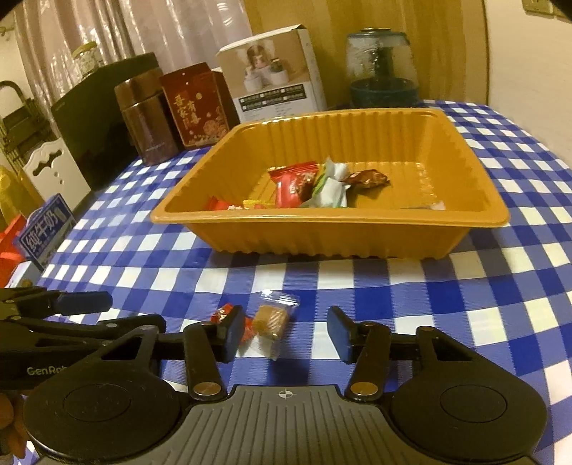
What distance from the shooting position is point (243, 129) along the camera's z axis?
33.7 centimetres

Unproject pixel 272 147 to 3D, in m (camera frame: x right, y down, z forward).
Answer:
(-0.018, -0.135, 0.343)

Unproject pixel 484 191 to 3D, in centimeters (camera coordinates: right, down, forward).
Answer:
(13.5, -3.8, 14.2)

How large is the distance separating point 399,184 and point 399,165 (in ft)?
0.13

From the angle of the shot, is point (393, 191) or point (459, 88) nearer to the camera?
point (393, 191)

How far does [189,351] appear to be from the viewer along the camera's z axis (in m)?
0.07

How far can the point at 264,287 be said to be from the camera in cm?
21.5

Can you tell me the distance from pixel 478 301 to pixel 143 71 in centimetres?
101.7

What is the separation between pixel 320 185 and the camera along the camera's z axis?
0.24 m

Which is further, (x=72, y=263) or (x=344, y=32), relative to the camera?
(x=344, y=32)

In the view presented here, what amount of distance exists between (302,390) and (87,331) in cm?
11.7

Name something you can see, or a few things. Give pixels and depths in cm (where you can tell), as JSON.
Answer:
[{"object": "orange tray", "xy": [358, 236], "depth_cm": 18.5}, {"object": "clear-wrapped tan biscuit", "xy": [270, 318]}]

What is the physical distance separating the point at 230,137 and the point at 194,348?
299 millimetres

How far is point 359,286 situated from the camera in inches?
7.61

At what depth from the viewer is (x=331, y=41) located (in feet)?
1.32

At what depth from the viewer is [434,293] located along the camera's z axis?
171mm

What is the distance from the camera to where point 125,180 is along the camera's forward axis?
0.48 metres

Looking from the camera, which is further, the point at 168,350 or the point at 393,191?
the point at 393,191
